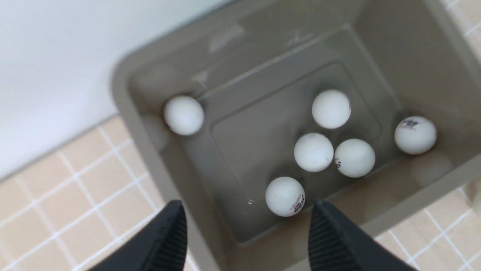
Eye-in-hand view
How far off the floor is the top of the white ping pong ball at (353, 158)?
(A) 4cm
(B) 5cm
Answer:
A
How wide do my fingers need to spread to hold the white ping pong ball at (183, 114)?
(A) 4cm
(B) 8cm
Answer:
A
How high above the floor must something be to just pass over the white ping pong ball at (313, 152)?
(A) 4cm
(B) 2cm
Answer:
A
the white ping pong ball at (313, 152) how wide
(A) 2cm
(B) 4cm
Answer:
B
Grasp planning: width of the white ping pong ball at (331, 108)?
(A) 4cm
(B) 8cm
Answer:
A
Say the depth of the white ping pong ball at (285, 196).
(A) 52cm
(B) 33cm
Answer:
B
